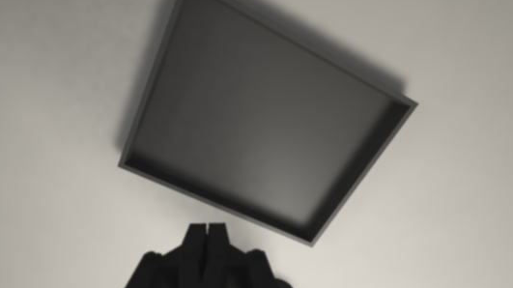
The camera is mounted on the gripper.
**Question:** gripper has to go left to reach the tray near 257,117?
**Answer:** No

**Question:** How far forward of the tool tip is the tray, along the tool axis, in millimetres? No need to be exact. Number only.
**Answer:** 219

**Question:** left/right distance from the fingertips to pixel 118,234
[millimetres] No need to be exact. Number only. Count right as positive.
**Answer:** -148

